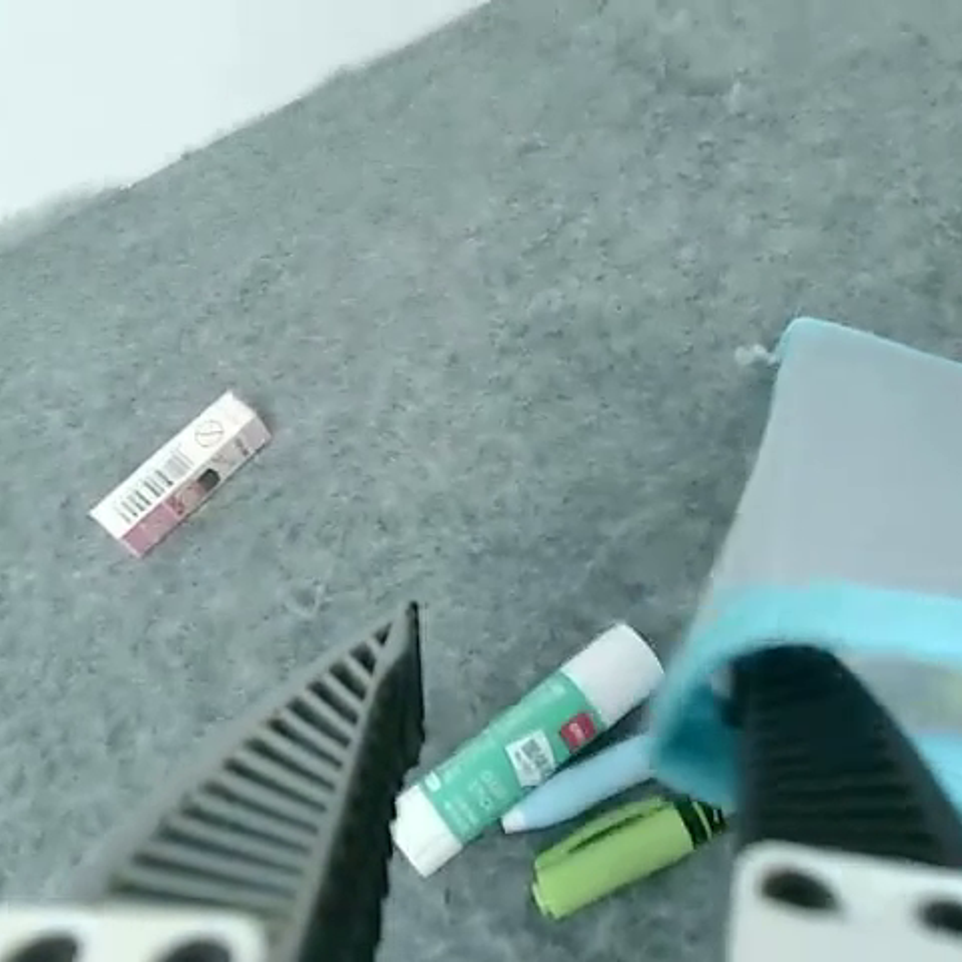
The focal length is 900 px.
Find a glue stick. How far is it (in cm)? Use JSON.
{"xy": [612, 676], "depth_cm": 22.9}
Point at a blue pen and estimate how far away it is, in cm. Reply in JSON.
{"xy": [622, 766], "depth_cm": 22.6}
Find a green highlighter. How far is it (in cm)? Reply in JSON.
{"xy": [644, 836], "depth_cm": 21.4}
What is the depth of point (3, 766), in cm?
25.5
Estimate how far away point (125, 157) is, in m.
0.368
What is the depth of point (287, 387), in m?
0.298
